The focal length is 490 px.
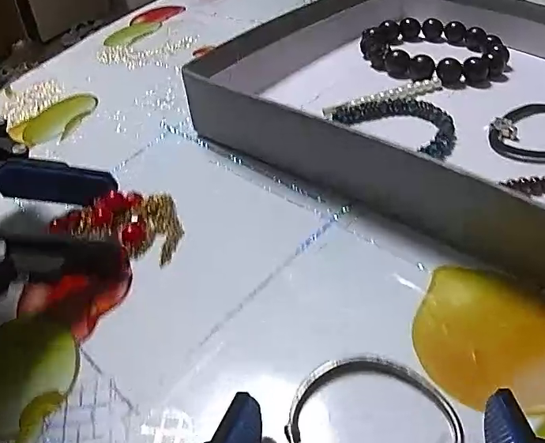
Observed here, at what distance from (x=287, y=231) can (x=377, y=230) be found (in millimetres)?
34

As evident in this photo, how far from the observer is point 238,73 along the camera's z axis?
0.249 metres

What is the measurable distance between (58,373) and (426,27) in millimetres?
282

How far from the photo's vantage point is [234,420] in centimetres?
10.1

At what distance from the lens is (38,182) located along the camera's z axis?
19.2 centimetres

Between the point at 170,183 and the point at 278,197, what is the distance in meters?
0.054

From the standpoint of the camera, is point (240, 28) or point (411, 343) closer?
point (411, 343)

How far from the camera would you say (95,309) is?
0.172 m

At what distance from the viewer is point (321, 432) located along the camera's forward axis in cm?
12.4

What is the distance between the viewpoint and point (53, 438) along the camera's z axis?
135 mm

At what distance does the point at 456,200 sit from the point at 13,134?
11.51 inches

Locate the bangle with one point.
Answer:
(375, 438)

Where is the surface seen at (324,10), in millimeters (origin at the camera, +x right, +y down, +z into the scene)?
(27, -131, 280)

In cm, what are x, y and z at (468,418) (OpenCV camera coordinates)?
(5.3, 5.4, 11.8)

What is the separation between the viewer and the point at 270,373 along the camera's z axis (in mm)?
141

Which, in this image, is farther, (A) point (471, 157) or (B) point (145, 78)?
(B) point (145, 78)

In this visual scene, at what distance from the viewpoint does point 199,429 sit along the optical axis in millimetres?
131
